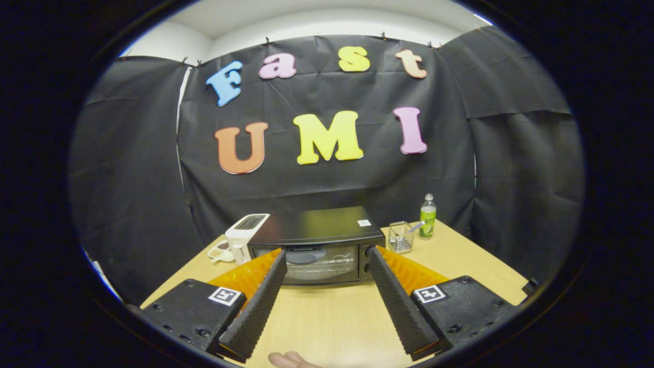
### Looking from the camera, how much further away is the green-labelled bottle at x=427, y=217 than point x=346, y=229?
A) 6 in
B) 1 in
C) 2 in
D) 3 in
A

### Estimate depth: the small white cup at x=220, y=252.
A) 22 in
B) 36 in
A

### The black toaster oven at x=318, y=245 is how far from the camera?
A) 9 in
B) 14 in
B

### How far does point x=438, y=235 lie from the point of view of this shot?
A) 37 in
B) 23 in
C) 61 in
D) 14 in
B

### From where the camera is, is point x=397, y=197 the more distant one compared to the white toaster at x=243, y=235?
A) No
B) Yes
B

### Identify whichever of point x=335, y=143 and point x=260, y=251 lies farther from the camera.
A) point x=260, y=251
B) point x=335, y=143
B

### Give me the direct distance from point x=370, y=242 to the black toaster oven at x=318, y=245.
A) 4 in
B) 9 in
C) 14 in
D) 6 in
A

